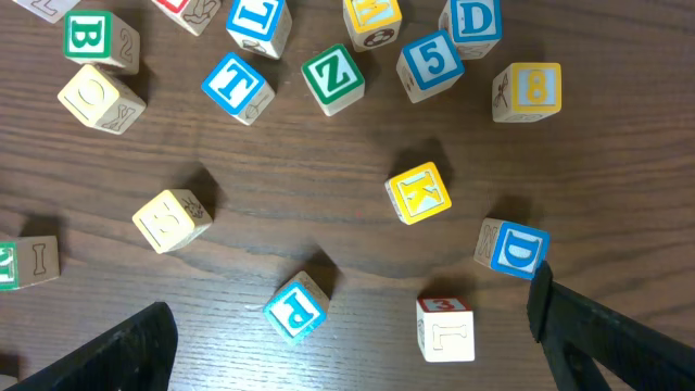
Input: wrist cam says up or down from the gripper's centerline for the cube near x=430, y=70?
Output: Up.
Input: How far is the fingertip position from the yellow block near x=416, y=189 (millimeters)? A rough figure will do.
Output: 132 millimetres.
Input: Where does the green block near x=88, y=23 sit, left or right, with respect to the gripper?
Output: Left.
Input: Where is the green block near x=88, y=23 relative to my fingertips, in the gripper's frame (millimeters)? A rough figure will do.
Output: 161 millimetres left; 78 millimetres up; 171 millimetres forward.
